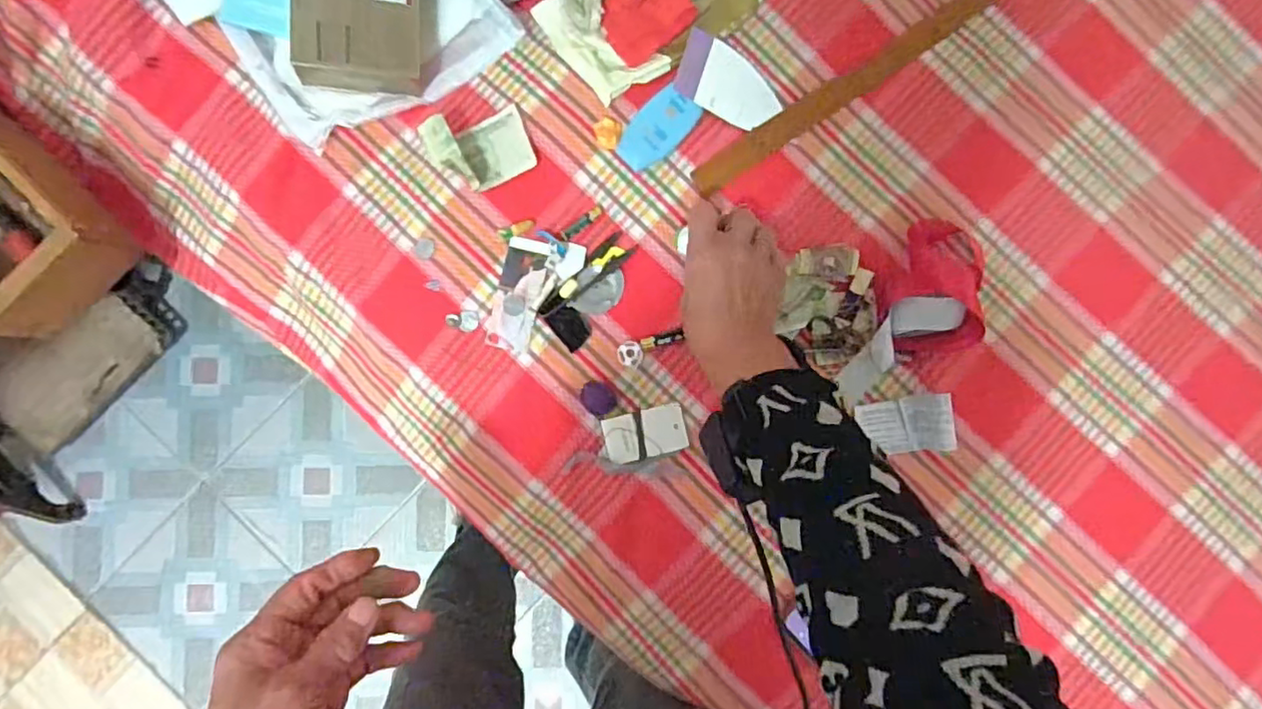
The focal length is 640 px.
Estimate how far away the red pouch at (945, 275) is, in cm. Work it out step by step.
Opposite edges: (939, 219), (943, 352)
Physical size ≈ 11.6 cm
Apparent size = √((943 - 939)² + (352 - 219)²) = 133 px
Distance from the camera = focal length · physical size / apparent size = 640 · 11.6 / 133 = 55.8 cm
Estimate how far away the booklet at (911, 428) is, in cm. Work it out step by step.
Opposite edges: (856, 420), (954, 416)
Physical size ≈ 8.6 cm
Apparent size = √((954 - 856)² + (420 - 416)²) = 98 px
Distance from the camera = focal length · physical size / apparent size = 640 · 8.6 / 98 = 56.2 cm
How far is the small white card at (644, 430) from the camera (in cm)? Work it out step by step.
Opposite edges: (601, 453), (688, 431)
Physical size ≈ 7.8 cm
Apparent size = √((688 - 601)² + (453 - 431)²) = 90 px
Distance from the camera = focal length · physical size / apparent size = 640 · 7.8 / 90 = 55.5 cm
